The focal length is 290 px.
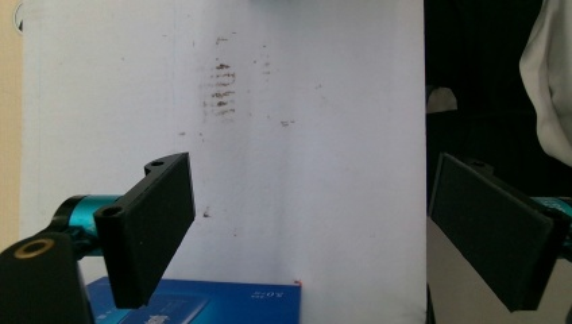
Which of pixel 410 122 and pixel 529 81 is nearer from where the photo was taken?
pixel 410 122

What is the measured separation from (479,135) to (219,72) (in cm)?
38.7

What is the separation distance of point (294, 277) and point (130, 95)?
30.0cm

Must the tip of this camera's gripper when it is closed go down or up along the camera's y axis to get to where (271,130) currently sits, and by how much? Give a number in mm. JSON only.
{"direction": "up", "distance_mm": 45}

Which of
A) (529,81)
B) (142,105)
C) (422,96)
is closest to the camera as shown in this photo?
(422,96)

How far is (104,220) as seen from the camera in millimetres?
67

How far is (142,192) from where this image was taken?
77 mm

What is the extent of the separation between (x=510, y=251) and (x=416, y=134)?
0.287 m

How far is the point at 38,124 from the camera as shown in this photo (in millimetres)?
371

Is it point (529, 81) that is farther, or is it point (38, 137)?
point (529, 81)

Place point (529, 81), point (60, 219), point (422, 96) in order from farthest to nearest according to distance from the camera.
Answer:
point (529, 81) → point (422, 96) → point (60, 219)

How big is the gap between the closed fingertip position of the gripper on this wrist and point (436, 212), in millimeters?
48

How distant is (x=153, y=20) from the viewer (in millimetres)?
363

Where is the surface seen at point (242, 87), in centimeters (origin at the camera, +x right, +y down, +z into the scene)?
(-5.3, -9.0, 35.3)

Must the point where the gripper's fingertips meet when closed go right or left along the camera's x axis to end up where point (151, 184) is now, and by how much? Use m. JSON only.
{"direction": "left", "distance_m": 0.047}

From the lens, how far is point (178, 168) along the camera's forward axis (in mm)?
96

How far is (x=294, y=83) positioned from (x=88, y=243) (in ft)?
1.001

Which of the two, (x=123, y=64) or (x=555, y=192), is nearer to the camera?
(x=123, y=64)

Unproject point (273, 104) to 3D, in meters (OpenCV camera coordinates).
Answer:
(-0.016, -0.069, 0.350)

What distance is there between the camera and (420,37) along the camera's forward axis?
1.113 feet

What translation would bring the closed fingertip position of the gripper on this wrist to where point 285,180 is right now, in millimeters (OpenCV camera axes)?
(-11, 14, 233)

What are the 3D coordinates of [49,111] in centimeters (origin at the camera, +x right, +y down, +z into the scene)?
(-30.2, -6.5, 37.0)

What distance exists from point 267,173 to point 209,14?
0.209m

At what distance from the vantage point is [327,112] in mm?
345

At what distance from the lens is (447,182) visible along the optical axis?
9.7 centimetres

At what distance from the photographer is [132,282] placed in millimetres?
72
